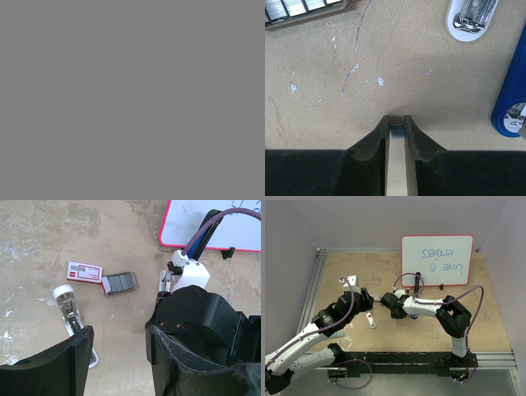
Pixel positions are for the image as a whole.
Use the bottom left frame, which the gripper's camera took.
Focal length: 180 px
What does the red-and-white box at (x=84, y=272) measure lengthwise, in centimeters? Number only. 6.7
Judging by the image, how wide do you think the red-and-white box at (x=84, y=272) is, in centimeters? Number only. 3.6
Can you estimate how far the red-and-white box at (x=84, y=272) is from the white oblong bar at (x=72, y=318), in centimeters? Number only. 10.2
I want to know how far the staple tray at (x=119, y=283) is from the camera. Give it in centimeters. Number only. 38.5
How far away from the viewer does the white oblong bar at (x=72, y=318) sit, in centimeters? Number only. 30.5
